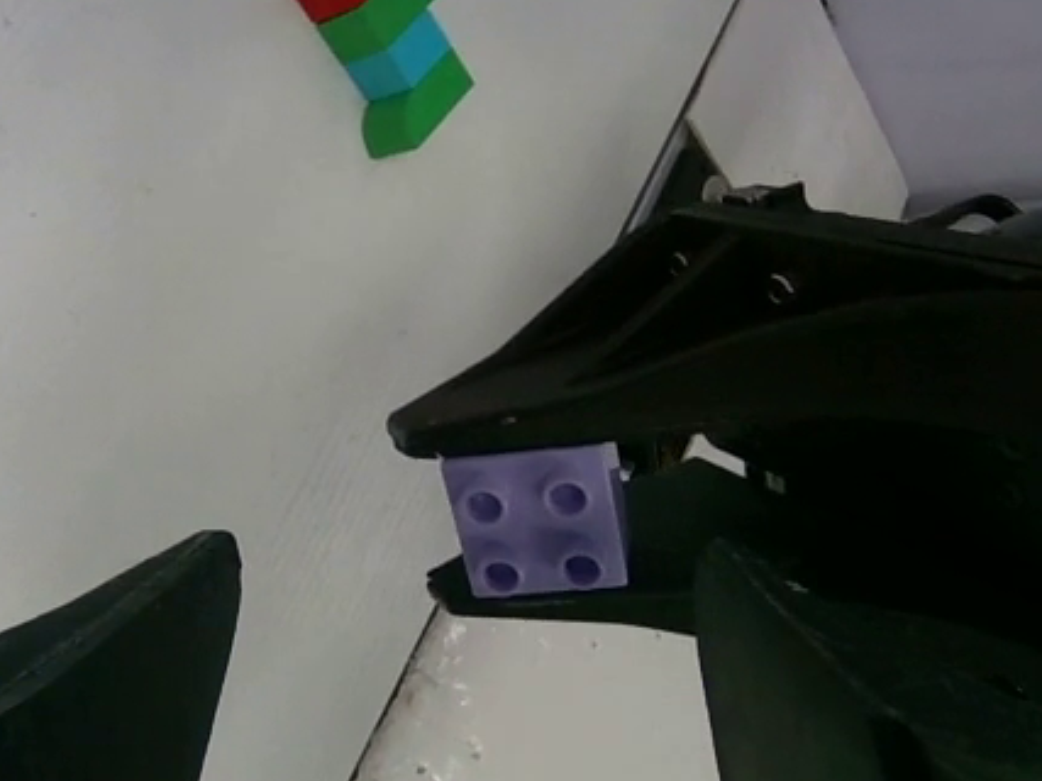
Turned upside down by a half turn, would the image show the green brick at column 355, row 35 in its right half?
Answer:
Yes.
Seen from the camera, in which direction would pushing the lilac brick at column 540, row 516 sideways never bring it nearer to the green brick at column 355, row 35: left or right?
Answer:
Right.
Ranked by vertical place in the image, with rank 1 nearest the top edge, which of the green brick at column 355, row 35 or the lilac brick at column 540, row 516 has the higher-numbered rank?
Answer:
The lilac brick.
